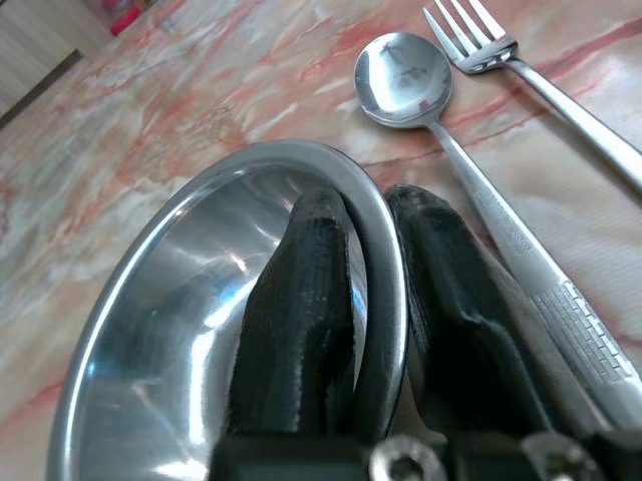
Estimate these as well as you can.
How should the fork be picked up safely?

By its handle, away from the prongs.

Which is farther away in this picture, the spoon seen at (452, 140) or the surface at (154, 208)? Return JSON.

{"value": "surface at (154, 208)"}

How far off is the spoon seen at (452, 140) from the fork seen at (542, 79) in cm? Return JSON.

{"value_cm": 3.6}

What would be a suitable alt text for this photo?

A black gripper holds the rim of a shiny metal bowl on a marble-patterned surface, with cutlery beside it.

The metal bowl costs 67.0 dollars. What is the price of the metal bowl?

67.0 dollars

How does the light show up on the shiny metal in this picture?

It makes bright, streaky reflections on the polished metal.

